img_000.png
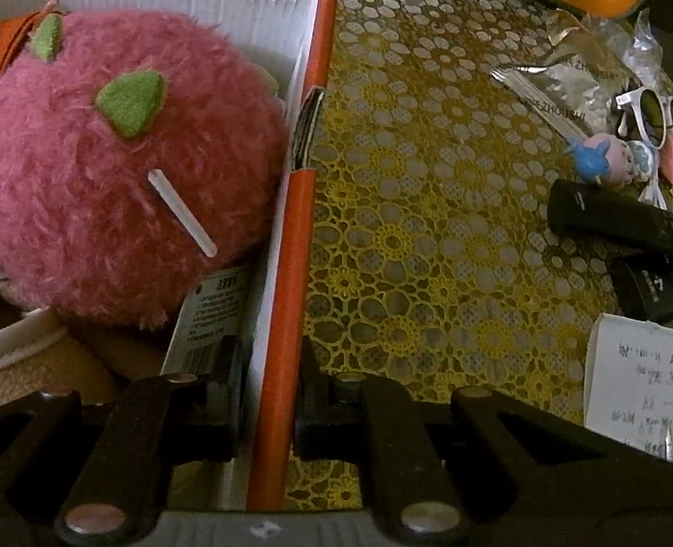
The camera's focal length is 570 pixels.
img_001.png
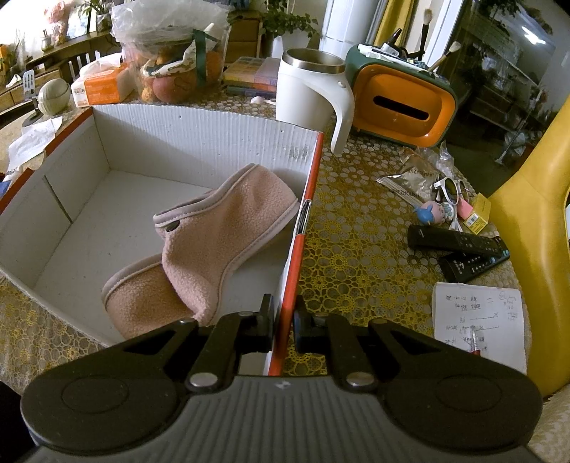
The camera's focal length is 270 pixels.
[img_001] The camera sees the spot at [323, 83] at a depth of 11.7 inches.
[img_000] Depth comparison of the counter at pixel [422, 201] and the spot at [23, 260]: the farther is the counter at pixel [422, 201].
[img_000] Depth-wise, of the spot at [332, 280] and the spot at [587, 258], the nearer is the spot at [332, 280].
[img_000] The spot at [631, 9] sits 15.2 inches from the camera.
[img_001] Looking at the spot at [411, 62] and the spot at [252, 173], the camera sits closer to the spot at [252, 173].
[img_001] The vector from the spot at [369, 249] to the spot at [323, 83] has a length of 8.6 inches.
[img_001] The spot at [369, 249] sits 11.7 inches from the camera.
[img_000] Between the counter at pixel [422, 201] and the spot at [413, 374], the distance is 3.6 inches.
